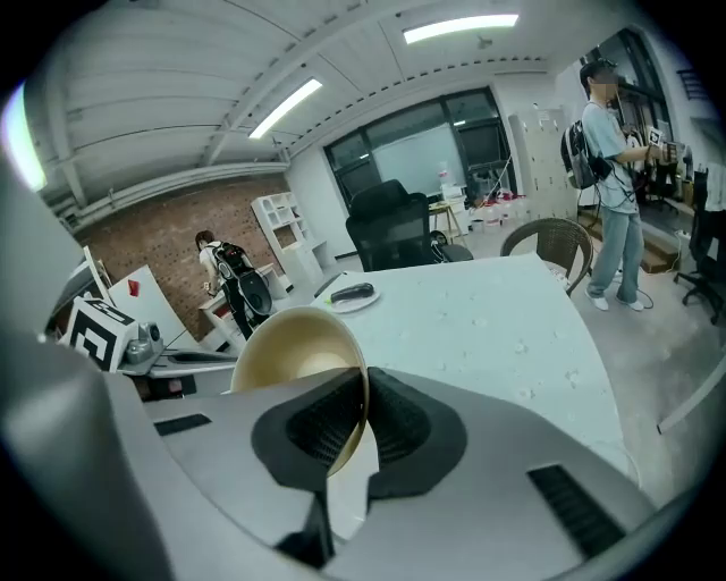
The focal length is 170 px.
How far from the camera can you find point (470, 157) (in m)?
2.384

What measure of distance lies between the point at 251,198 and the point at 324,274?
7.058 ft

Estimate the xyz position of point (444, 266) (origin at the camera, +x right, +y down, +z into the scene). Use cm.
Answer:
(24.4, -5.6, 50.7)

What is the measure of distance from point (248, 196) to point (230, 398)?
390.6 centimetres

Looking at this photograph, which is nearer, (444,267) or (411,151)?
(444,267)

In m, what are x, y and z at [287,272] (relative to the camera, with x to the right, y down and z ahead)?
(-1.586, -0.227, 3.315)

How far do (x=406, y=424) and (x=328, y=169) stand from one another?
4160mm

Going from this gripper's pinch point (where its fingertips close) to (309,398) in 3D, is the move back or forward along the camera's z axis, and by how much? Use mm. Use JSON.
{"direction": "back", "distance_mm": 36}

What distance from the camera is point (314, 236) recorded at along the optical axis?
4026mm

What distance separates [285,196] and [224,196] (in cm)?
125.8

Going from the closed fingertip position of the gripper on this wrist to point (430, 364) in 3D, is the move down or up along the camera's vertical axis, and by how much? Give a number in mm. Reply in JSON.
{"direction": "down", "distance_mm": 77}

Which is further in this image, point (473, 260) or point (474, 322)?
point (473, 260)

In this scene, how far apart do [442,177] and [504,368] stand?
3.039 meters

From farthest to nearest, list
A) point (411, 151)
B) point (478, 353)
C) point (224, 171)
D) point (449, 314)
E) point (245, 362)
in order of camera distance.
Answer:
point (411, 151) > point (224, 171) > point (449, 314) > point (478, 353) > point (245, 362)

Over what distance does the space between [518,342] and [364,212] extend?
0.944 m

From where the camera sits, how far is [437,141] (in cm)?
246.8

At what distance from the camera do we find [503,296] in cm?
30.6

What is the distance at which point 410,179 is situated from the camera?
3017 millimetres

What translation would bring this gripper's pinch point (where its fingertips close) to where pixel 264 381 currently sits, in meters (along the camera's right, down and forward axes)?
(-0.081, 0.032, 0.019)

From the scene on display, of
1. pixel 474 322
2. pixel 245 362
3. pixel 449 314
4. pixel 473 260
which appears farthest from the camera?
pixel 473 260

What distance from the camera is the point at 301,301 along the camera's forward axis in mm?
2648

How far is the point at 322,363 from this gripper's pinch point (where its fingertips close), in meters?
0.045

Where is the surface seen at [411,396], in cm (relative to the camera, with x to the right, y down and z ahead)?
(2.1, 5.3, 7.1)

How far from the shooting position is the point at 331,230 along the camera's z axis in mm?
3822

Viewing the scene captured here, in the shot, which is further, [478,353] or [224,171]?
[224,171]

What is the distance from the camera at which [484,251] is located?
195.8cm

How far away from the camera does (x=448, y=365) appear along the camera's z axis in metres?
0.238
